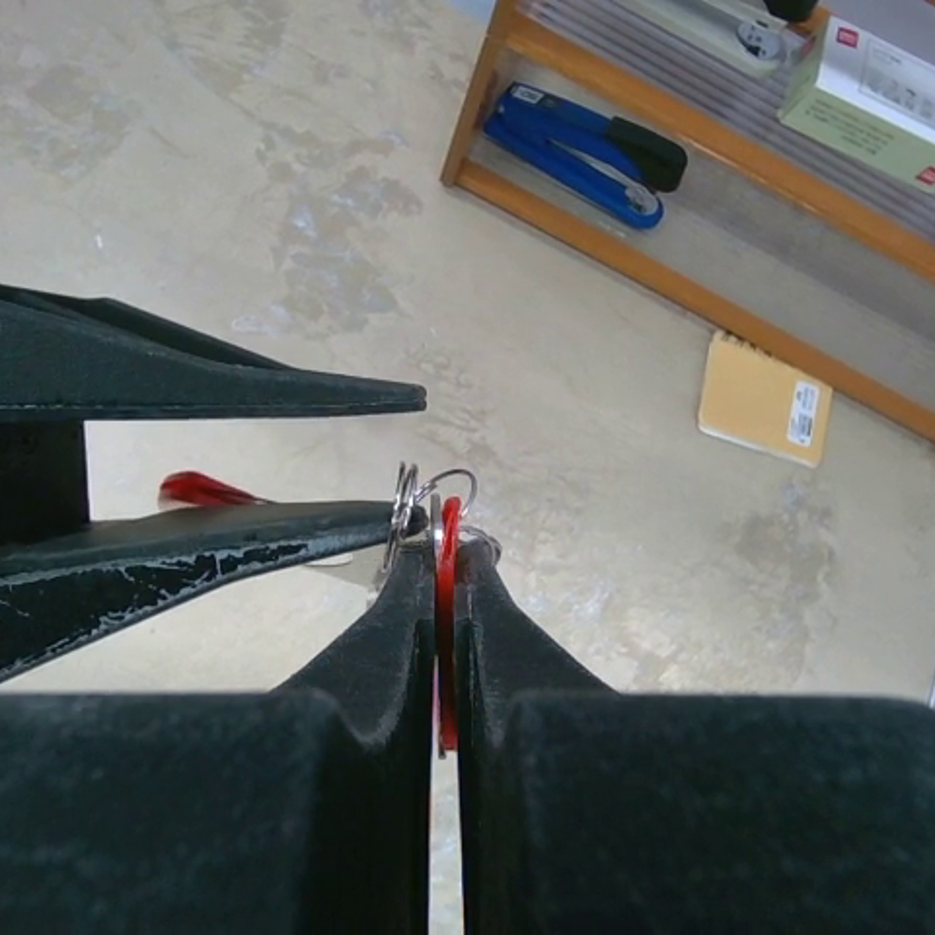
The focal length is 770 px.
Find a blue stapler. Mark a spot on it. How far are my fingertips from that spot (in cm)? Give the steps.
Where the fingertips would meet: at (445, 559), depth ≈ 15.0 cm
Blue stapler: at (604, 156), depth ≈ 56.3 cm
Ahead = object depth − fingertip depth = 56.3 − 15.0 = 41.3 cm
Right of the fingertips ≈ 11.5 cm
Down from the fingertips ≈ -25.3 cm
Distance = √(ahead² + right² + down²) = √(41.3² + 11.5² + (-25.3)²) = 49.8 cm
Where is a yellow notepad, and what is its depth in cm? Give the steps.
Pixel: (760, 404)
Edges: (705, 380), (826, 418)
Span in pixels = √((826 − 705)² + (418 − 380)²) = 127 px
True span ≈ 10.2 cm
Depth = focal length × true span / span in pixels = 770 × 10.2 / 127 = 61.8 cm
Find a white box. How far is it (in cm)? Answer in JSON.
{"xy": [873, 102], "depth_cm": 43.6}
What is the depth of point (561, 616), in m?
0.522
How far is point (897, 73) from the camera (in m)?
0.445
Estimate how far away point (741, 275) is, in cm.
61.7
